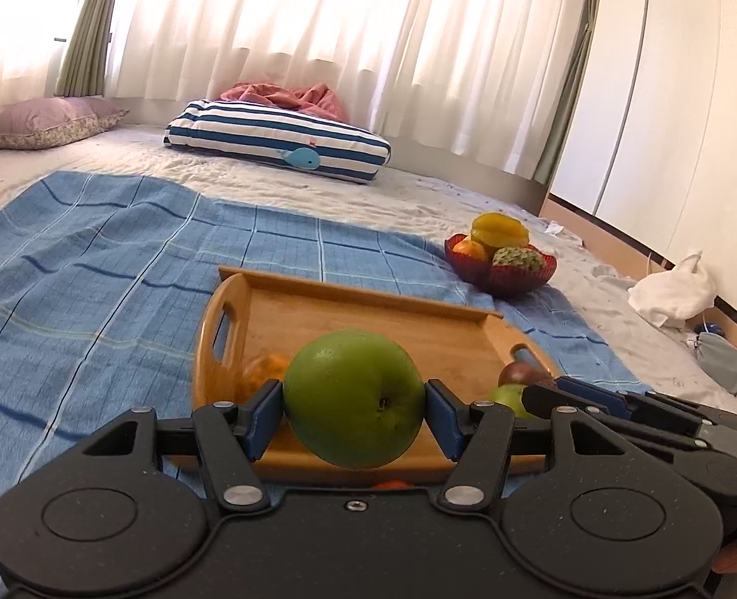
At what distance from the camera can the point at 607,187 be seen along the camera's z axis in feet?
4.04

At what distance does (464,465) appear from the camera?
0.07 metres

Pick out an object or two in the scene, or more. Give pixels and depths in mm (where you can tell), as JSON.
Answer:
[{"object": "wooden tray", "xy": [383, 325]}, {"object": "large green apple", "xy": [353, 398], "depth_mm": 125}, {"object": "blue checked blanket", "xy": [80, 280], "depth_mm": 318}, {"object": "white bag", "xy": [674, 292], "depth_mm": 786}, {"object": "small green apple", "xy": [509, 398]}]

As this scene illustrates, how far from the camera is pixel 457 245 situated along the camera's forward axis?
0.67 metres

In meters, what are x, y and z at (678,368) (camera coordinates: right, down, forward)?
(0.631, 0.141, 0.566)

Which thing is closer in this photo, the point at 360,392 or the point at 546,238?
the point at 360,392

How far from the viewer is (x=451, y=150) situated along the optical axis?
5.440ft

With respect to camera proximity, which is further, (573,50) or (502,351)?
(573,50)

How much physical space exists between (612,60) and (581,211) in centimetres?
72.2

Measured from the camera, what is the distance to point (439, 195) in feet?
4.41

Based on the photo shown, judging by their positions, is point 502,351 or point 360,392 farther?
point 502,351

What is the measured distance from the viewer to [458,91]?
1535 millimetres

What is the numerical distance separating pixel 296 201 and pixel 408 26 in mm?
1156

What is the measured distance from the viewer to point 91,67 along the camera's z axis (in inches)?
40.75

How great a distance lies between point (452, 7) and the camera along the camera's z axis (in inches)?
51.64

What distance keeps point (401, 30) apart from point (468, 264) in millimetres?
1296

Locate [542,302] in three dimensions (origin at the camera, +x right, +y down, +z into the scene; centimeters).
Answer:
(32.9, 0.6, 66.2)

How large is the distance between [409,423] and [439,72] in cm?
175.9
